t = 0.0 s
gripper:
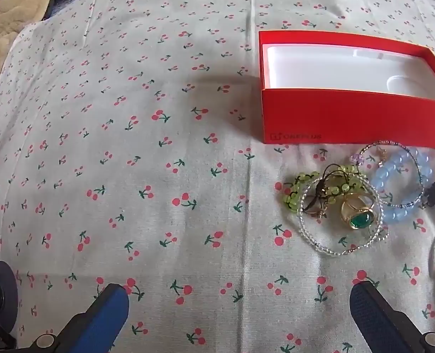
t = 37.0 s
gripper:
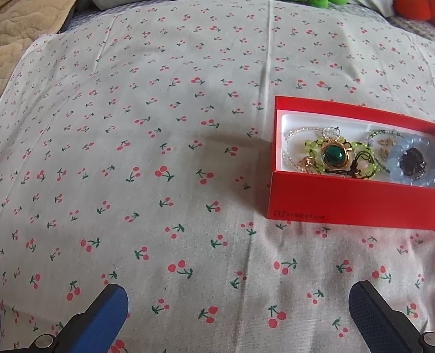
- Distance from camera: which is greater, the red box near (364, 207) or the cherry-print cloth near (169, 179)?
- The cherry-print cloth
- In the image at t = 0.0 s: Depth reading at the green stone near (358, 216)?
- 0.161 m
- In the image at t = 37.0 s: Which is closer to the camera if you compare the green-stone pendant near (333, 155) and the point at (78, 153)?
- The green-stone pendant near (333, 155)
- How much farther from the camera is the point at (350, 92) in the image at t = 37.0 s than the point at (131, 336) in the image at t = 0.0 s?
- 0.141 m
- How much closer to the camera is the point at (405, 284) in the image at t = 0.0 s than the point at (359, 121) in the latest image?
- 0.087 m
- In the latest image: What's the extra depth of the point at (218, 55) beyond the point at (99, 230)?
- 0.160 m
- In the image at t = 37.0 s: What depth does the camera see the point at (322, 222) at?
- 0.200 m
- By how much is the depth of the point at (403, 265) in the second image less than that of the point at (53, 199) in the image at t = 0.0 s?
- 0.058 m
